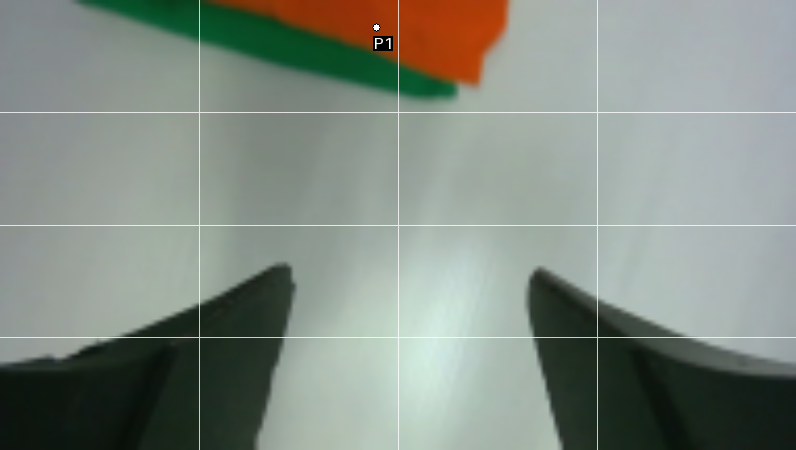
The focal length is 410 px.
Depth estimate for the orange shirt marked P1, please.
27.3cm.
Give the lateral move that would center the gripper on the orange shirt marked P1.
1.9cm left.
